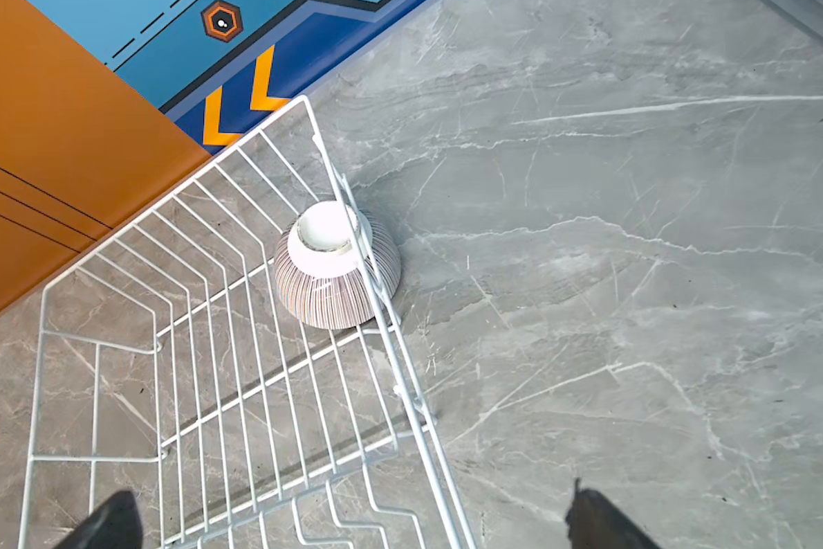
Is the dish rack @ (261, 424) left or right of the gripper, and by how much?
Maybe 81 millimetres left.
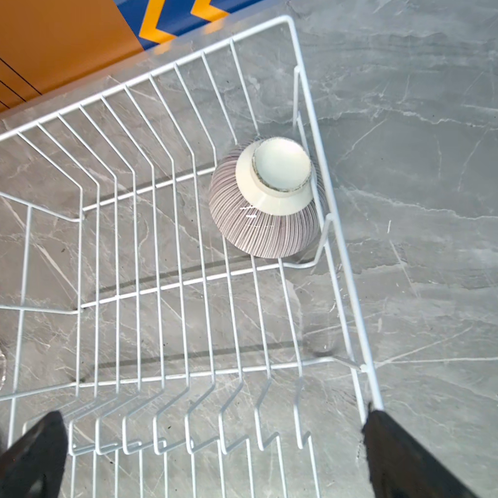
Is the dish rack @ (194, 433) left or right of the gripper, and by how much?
Maybe 16 millimetres left.
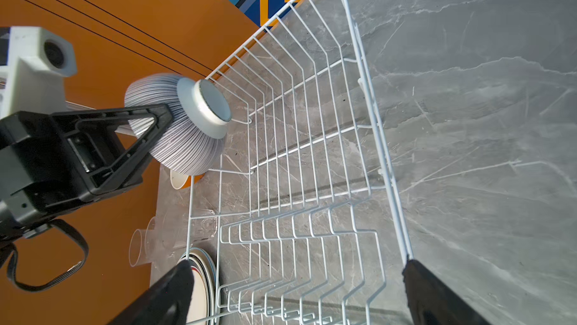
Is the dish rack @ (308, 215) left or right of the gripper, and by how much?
Maybe 20 millimetres right.
